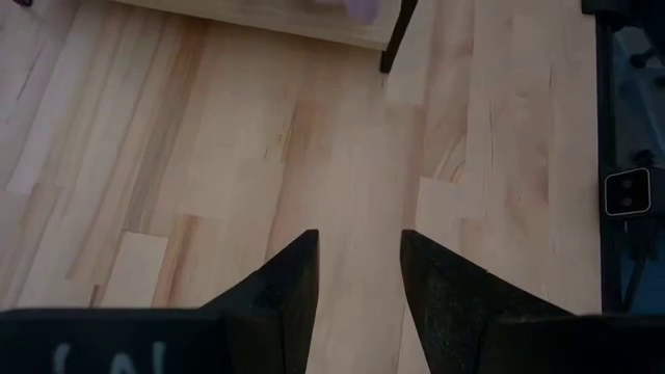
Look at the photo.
Query: I'm teleoperating. How do I nudge the gripper in its own frame to get to the thin dark bar near (x=395, y=36), in meters? Just the number. Positive means right and down and forward.
Result: [0.046, -0.084, 0.249]
